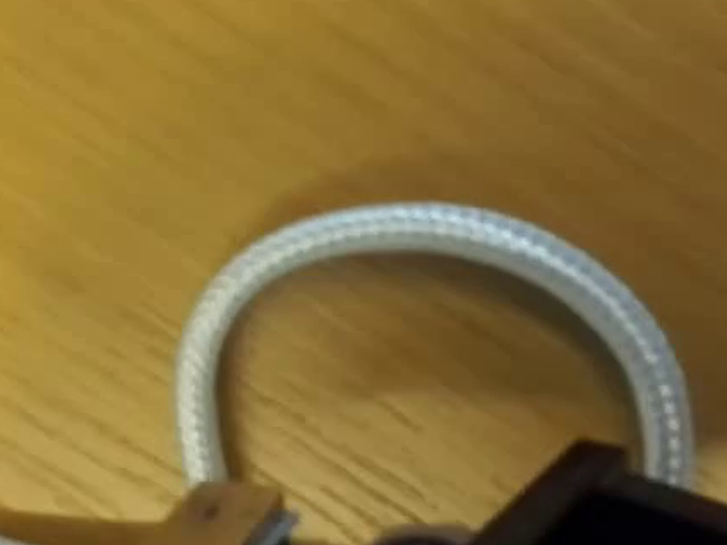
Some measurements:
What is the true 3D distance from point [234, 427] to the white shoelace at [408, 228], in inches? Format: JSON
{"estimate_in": 1.6}
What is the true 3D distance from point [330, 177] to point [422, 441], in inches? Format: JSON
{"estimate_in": 1.6}
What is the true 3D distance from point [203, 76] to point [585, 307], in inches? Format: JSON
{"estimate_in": 2.4}
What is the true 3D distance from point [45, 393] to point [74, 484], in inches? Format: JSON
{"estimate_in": 0.6}
